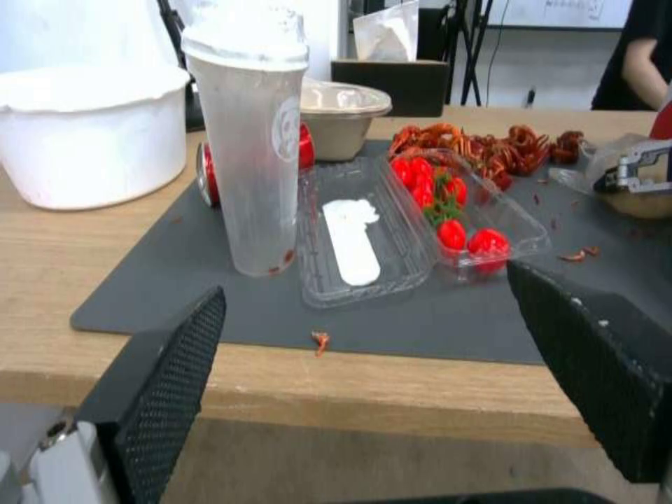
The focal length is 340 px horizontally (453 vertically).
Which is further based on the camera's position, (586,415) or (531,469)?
(531,469)

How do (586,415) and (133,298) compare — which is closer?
(586,415)

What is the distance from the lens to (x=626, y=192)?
0.37 metres

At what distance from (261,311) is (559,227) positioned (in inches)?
12.35

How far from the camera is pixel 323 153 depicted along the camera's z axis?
1.552 feet

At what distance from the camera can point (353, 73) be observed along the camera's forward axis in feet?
2.13

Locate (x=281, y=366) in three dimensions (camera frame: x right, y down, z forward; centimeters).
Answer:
(-3.6, 5.5, 22.6)

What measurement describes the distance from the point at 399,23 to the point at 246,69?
52.8cm

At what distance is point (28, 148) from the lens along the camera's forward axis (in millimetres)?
336

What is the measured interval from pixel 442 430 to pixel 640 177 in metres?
0.33

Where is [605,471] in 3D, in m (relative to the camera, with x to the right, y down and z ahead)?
(0.809, 0.485, 1.011)

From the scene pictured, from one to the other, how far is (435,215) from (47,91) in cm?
49.3

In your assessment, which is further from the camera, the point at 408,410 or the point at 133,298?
the point at 133,298

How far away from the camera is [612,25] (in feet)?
7.70

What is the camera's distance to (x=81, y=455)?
0.06 metres

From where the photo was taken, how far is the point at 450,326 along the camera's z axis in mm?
249

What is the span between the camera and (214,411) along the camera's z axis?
0.723ft
